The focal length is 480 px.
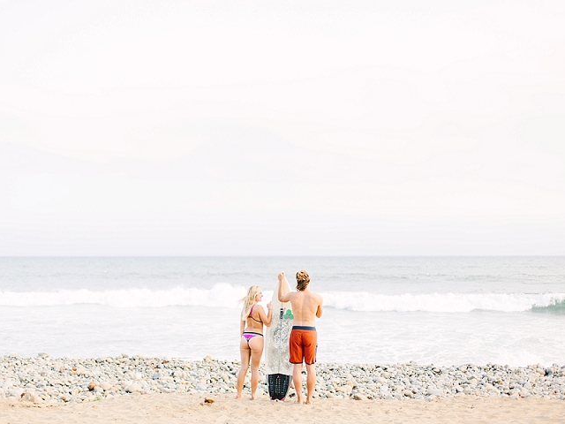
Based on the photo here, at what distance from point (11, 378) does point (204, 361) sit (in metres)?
3.87

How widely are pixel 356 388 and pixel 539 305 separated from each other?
18.7 metres

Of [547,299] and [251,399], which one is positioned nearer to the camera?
[251,399]

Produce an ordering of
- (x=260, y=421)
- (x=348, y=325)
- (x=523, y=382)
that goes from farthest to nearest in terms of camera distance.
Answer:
(x=348, y=325) > (x=523, y=382) > (x=260, y=421)

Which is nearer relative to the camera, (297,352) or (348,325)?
(297,352)

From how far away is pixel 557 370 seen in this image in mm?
10019

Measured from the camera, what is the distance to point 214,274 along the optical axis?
151 feet

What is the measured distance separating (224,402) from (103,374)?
339cm

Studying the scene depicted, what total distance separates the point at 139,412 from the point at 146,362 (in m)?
3.90

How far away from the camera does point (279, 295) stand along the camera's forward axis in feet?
23.4

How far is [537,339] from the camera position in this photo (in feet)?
46.6

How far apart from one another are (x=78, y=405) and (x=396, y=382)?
5.80 meters

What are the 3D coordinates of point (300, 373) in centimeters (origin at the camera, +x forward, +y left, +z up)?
(715, -27, -242)

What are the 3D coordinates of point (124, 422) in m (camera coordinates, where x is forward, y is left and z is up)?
(6.37, 2.11, -2.83)

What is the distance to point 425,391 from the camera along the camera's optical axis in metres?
8.55

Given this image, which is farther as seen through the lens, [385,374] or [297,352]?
[385,374]

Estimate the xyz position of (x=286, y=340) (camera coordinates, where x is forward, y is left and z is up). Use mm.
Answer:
(7278, -59, -1962)

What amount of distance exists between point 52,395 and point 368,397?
212 inches

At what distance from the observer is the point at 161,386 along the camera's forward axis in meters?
8.82

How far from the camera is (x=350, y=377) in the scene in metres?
9.60

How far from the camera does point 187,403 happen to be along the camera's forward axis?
7.45m

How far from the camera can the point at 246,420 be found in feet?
21.2

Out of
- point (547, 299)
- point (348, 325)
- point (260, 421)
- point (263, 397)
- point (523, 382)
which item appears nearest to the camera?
point (260, 421)
